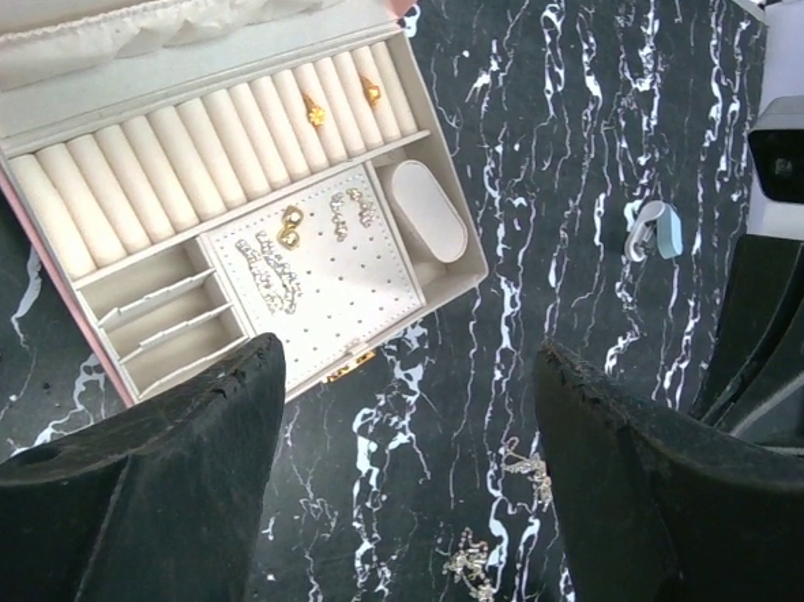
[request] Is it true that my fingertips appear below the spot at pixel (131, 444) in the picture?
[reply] no
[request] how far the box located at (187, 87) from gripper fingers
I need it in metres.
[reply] 0.210 m
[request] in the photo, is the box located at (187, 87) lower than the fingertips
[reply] no
